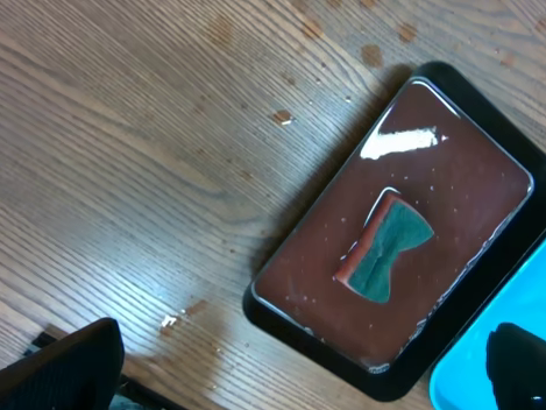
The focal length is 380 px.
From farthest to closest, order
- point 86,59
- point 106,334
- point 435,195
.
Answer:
point 435,195
point 86,59
point 106,334

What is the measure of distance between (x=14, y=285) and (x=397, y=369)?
36.6cm

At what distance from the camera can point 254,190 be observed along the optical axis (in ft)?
1.125

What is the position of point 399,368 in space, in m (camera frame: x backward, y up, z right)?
(-0.371, -0.165, 0.128)

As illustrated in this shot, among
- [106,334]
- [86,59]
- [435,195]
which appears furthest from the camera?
[435,195]

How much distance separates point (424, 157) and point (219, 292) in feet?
0.750

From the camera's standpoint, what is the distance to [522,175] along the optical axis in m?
0.345

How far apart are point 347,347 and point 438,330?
9.2 cm

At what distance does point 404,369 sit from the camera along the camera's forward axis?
36.6 centimetres

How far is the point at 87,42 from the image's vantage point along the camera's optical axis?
12.38 inches

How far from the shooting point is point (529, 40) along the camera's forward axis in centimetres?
32.5

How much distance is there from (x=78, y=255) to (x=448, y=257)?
1.130 feet

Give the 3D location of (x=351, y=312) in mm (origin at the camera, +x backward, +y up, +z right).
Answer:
(-366, -106, 77)

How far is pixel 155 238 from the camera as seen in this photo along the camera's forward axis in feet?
1.140

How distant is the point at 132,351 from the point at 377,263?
0.809 ft

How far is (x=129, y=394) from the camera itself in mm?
354

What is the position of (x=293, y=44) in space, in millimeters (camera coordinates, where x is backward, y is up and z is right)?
(-320, 136, 18)

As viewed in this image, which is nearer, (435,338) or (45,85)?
(45,85)

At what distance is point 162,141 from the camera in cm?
33.2

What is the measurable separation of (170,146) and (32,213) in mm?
131

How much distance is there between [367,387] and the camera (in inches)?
14.33

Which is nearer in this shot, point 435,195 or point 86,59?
point 86,59
